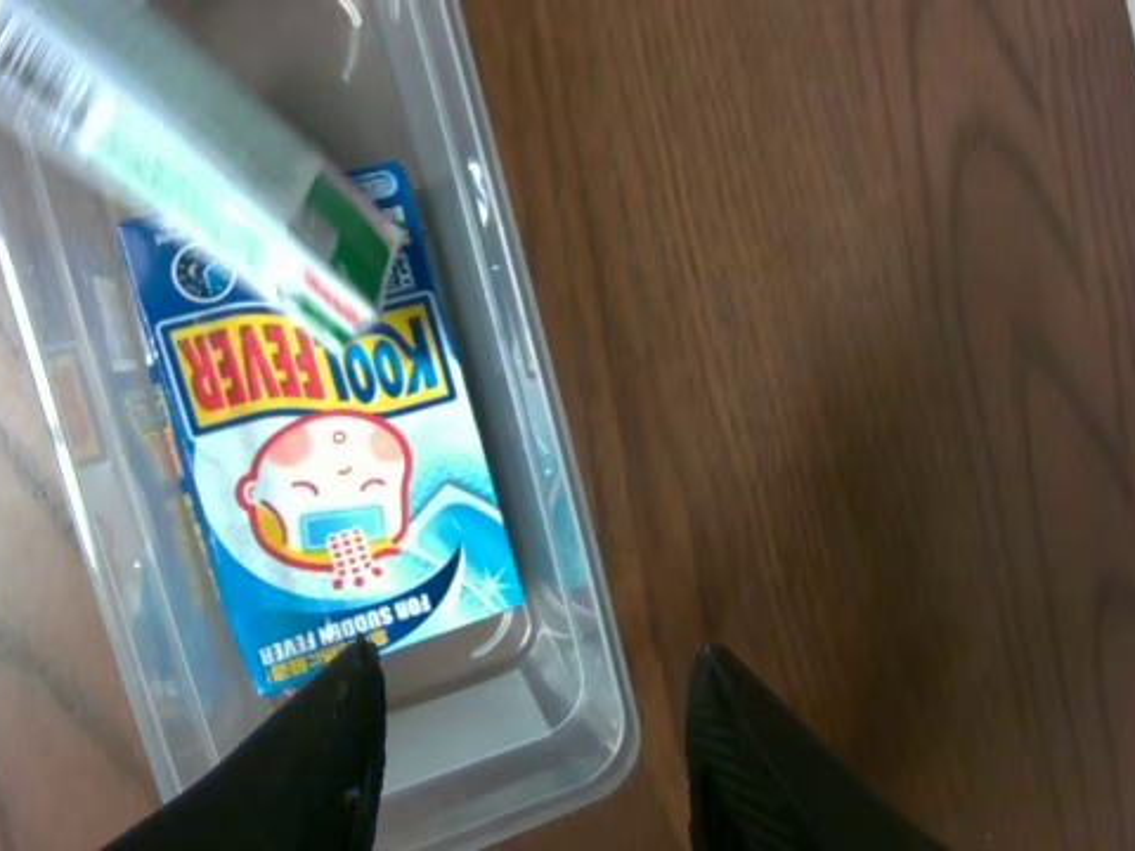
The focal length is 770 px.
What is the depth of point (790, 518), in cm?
35.1
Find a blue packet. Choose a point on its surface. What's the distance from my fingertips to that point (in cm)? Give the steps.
Where the fingertips would meet: at (533, 704), depth ≈ 9.5 cm
Blue packet: at (339, 483), depth ≈ 27.2 cm
Ahead = object depth − fingertip depth = 27.2 − 9.5 = 17.7 cm
Right of the fingertips ≈ -6.9 cm
Down from the fingertips ≈ -1.3 cm
Distance = √(ahead² + right² + down²) = √(17.7² + (-6.9)² + (-1.3)²) = 19.0 cm
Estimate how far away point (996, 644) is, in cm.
37.6
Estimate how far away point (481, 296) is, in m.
0.31
